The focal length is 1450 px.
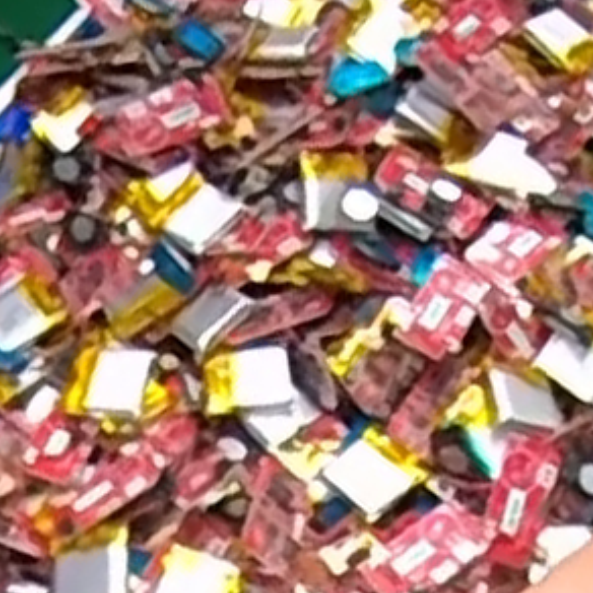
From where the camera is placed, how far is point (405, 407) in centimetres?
35.9

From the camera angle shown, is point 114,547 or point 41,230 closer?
point 114,547

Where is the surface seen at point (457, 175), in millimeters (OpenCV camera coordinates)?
(43, -32, 388)

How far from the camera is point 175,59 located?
43.2cm

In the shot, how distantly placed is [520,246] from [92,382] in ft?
0.380

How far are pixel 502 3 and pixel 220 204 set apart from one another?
0.349ft

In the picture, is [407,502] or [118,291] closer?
[407,502]

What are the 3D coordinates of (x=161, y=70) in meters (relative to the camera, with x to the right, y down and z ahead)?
(-0.039, -0.065, 0.419)

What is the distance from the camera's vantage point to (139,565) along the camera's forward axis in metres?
0.344

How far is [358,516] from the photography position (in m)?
0.342

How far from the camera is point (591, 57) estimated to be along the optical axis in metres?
0.425

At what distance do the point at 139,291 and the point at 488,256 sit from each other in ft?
0.303

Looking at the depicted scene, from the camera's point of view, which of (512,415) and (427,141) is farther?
(427,141)

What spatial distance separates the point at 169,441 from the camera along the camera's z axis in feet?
1.213

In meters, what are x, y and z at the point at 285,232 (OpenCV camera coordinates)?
(-0.003, -0.017, 0.384)

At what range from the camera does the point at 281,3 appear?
43.3cm

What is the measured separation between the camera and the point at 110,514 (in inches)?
13.59

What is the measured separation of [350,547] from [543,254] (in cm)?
9.6

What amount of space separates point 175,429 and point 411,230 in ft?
0.267

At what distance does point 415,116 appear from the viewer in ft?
1.319

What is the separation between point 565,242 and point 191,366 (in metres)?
0.103
